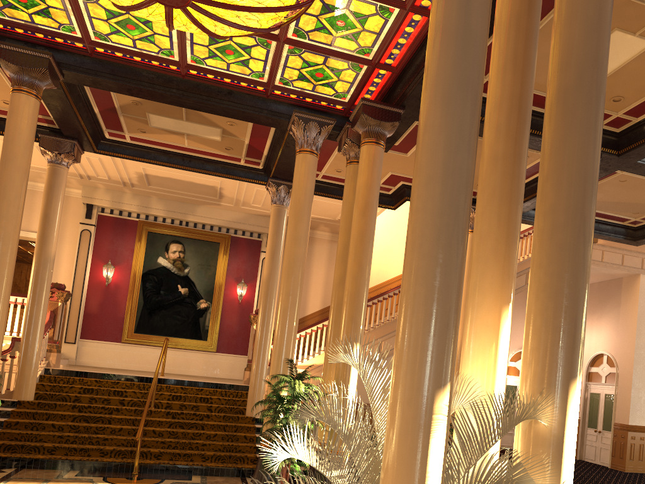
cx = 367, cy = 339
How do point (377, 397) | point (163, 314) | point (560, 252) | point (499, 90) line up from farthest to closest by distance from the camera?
point (163, 314) > point (499, 90) > point (377, 397) > point (560, 252)

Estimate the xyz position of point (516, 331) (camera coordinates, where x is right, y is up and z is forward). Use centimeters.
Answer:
(521, 27, 1897)

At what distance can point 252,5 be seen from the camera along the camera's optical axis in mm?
5753

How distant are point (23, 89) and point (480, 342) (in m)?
7.31

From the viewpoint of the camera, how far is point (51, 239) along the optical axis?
33.9ft

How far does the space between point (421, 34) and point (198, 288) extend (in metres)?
10.8

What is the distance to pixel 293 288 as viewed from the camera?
8.37 m

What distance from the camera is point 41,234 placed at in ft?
33.6

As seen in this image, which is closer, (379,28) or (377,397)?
(377,397)

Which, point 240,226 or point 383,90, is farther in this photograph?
point 240,226

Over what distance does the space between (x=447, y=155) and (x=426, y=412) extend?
1390 mm

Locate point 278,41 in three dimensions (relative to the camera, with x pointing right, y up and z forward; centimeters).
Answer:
(-117, 381, 702)

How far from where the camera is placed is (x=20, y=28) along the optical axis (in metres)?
7.28

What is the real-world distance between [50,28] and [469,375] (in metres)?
7.47

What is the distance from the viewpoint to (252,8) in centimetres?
579

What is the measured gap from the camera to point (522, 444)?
321 cm

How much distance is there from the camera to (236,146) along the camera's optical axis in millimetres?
10720

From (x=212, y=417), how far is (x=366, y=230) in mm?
5357

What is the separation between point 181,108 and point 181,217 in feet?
20.9

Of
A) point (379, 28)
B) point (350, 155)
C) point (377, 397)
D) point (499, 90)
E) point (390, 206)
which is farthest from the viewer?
point (390, 206)

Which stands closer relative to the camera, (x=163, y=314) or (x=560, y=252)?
(x=560, y=252)

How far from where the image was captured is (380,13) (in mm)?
6360

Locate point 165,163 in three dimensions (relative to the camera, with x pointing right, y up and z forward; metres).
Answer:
(-4.20, 3.64, 11.34)
